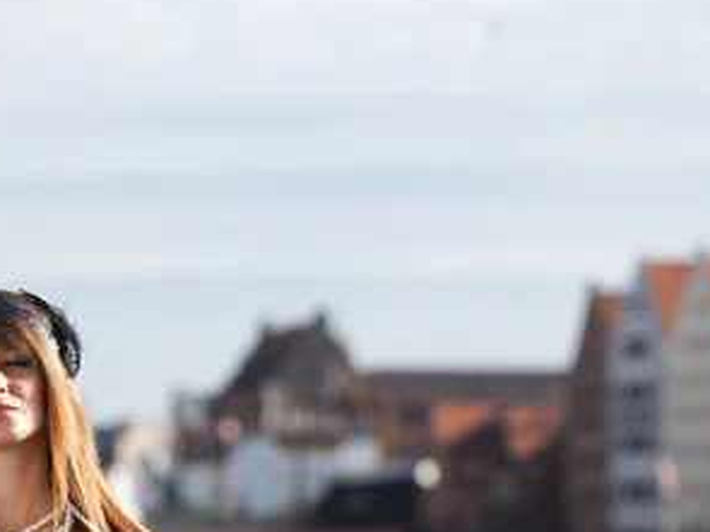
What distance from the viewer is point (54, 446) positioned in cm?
629

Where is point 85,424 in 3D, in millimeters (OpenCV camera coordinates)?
(-441, 260, 6428)

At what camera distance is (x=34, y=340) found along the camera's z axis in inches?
250

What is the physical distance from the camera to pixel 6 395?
6.32m

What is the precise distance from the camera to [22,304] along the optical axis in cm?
641

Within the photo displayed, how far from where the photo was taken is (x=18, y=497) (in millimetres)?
6383

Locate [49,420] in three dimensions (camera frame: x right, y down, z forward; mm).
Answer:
(-496, 250, 6367)

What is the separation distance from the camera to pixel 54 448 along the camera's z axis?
6.29 metres

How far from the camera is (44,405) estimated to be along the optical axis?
21.0ft

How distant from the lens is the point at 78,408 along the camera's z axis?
21.0 feet

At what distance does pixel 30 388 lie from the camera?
635 cm

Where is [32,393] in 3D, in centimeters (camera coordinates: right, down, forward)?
(-52, 21, 635)
